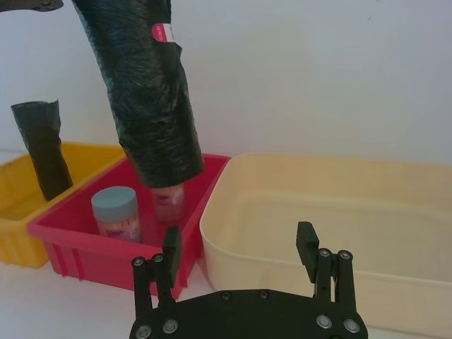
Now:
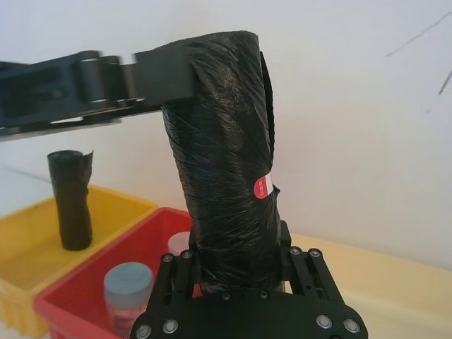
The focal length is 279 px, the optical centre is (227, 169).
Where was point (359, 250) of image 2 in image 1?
[324, 157]
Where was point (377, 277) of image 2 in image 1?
[341, 178]
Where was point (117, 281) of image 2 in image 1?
[104, 199]
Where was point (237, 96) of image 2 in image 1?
moved
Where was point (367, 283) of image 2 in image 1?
[333, 184]
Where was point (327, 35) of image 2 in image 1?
out of view
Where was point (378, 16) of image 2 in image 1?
out of view
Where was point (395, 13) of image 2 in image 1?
out of view
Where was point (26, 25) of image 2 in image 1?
out of view
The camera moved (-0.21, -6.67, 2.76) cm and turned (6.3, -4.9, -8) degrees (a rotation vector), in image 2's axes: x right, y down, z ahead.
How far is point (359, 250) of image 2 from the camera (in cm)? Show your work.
Same point in image 1: (324, 157)
Lens distortion: small
Without the rotation = (324, 157) rotated by (-6.3, 4.9, 8) degrees = (351, 204)
Parallax in y = 204 - 250 = -46 px
Pixels from centre = 204 - 169 = 35 px
Depth = (focal length * move down - pixels from centre * move ahead) / parallax = (279 * (-6.67) - 35 * 2.76) / (-46) = (-1860.93 - 96.6) / (-46) = -1957.53 / (-46) = 42.6 cm
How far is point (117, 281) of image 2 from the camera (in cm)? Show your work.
Same point in image 1: (104, 199)
Lens distortion: small
Without the rotation = (104, 199) rotated by (-6.3, 4.9, 8) degrees = (125, 213)
Parallax in y = 213 - 281 = -68 px
Pixels from centre = 213 - 169 = 44 px
Depth = (focal length * move down - pixels from centre * move ahead) / parallax = (279 * (-6.67) - 44 * 2.76) / (-68) = (-1860.93 - 121.44) / (-68) = -1982.37 / (-68) = 29.2 cm
